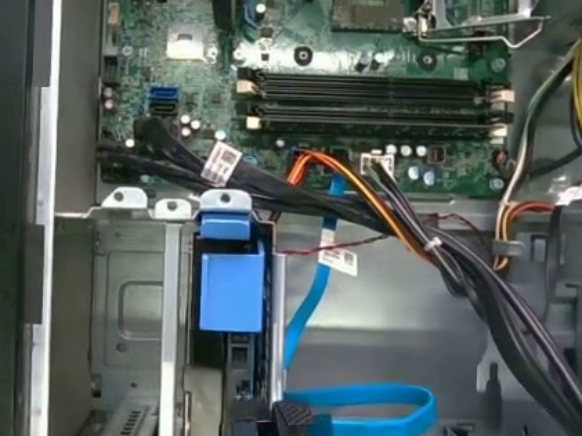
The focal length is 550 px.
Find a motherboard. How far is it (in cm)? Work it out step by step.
Pixel: (268, 13)
Opposite edges: (104, 28), (498, 37)
Apparent span = sqrt((498 - 104)^2 + (37 - 28)^2) = 394 px
Actual span ≈ 23.4 cm
Depth = focal length * actual span / apparent span = 550 * 23.4 / 394 = 32.7 cm
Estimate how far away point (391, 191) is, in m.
0.282
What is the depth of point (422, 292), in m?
0.346
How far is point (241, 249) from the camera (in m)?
0.191
